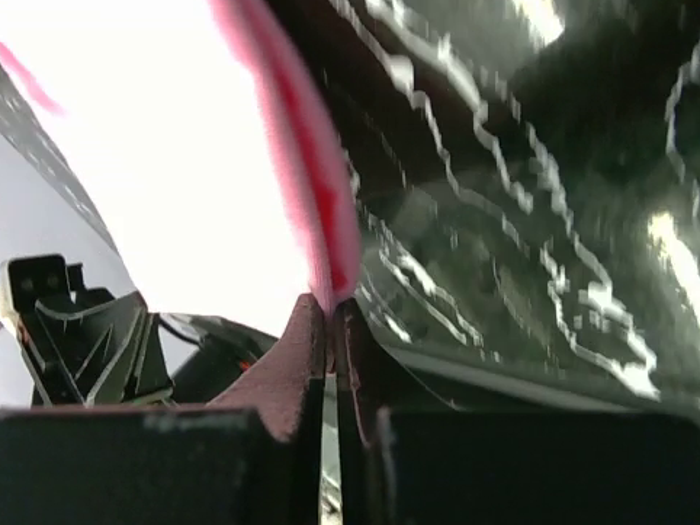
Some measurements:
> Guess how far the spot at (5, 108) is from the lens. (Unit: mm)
536mm
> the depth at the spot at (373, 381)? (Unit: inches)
3.5in
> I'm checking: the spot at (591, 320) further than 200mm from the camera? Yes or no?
no
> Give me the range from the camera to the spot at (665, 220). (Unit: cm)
10.4cm
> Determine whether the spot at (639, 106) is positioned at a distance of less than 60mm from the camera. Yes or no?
no
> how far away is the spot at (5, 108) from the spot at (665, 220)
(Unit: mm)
602mm
